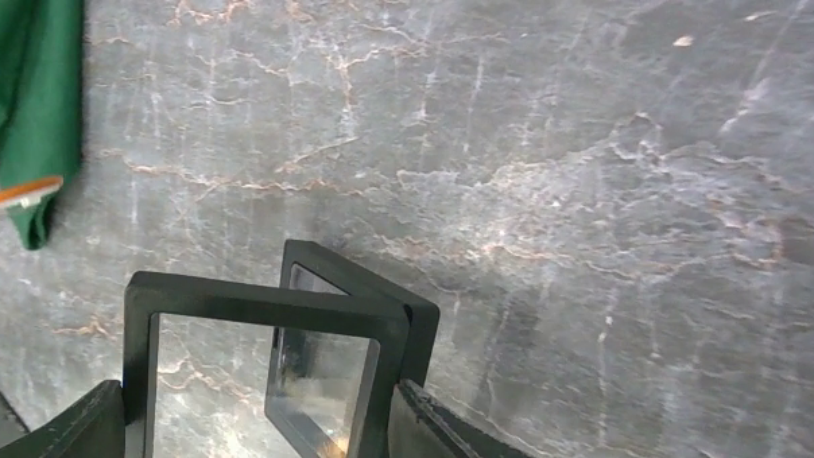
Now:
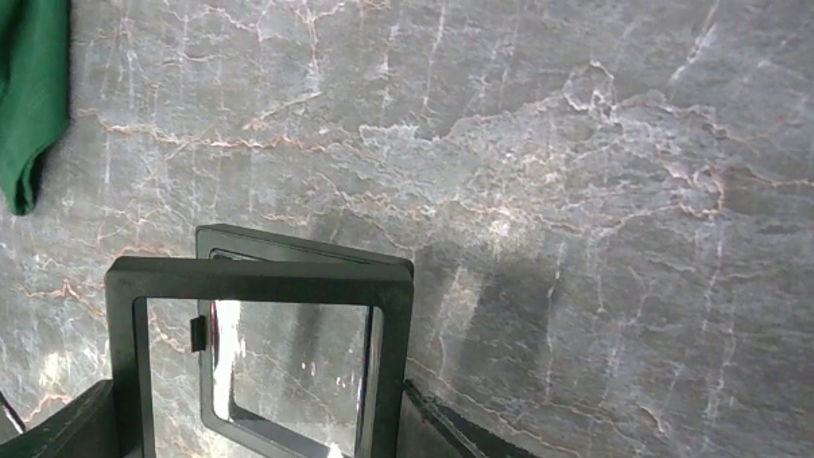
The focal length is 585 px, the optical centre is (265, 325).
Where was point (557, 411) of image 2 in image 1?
[612, 454]
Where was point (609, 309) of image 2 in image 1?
[664, 354]
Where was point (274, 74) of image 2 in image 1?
[306, 119]
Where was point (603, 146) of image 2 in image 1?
[652, 195]
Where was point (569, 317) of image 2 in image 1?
[622, 362]
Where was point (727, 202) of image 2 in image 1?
[784, 252]
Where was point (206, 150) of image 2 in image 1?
[238, 192]
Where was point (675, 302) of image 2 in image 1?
[733, 349]
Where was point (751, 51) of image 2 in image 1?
[803, 105]
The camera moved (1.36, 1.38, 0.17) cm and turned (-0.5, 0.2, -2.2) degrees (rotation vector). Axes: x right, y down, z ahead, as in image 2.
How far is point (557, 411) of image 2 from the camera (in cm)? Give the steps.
Match in image 1: (612, 454)
Lens distortion: small
With the camera's turn undone = (612, 454) rotated by (0.5, -0.2, 2.2) degrees = (603, 462)
Disparity in y = 462 - 411 = 51 px
Pixels from centre = 462 - 325 = 137 px
Depth = (focal length · move down - pixels from centre · move ahead) / disparity = (585 · 1.38 - 137 · 0.17) / 51 = (807.3 - 23.29) / 51 = 784.01 / 51 = 15.4 cm
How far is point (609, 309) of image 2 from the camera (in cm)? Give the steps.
Match in image 1: (664, 354)
Lens distortion: small
With the camera's turn undone = (664, 354) rotated by (0.5, -0.2, 2.2) degrees = (660, 364)
Disparity in y = 364 - 309 = 55 px
Pixels from centre = 364 - 325 = 39 px
Depth = (focal length · move down - pixels from centre · move ahead) / disparity = (585 · 1.38 - 39 · 0.17) / 55 = (807.3 - 6.63) / 55 = 800.67 / 55 = 14.6 cm
